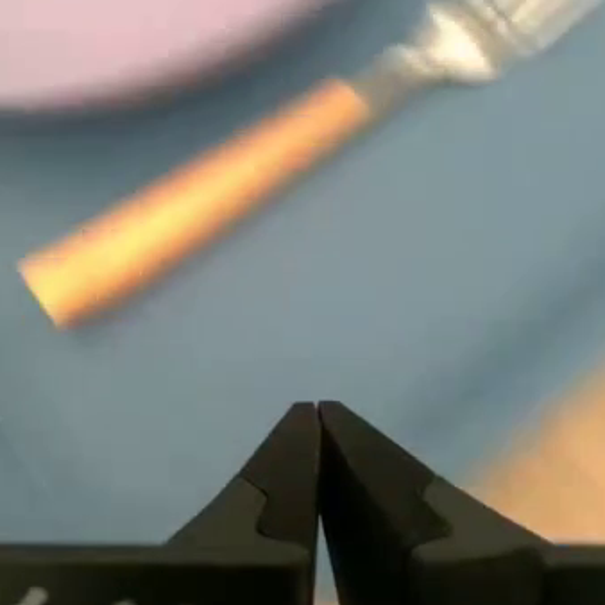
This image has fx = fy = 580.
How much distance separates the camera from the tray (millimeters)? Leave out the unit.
164

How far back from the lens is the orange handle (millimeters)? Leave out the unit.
166

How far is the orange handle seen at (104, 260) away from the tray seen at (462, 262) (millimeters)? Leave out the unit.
102

